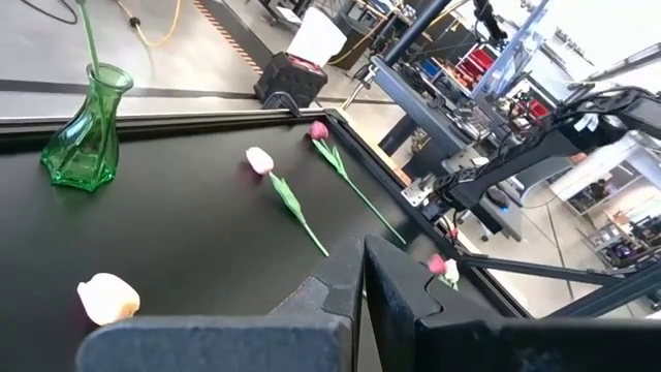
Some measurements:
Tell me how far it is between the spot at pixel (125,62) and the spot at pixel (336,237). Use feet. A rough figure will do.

7 ft

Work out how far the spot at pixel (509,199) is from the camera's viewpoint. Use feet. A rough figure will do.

4 ft

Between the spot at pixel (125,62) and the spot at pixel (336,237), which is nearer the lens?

The spot at pixel (336,237)

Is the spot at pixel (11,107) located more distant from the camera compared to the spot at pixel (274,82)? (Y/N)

N

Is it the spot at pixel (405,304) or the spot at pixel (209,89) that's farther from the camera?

The spot at pixel (209,89)

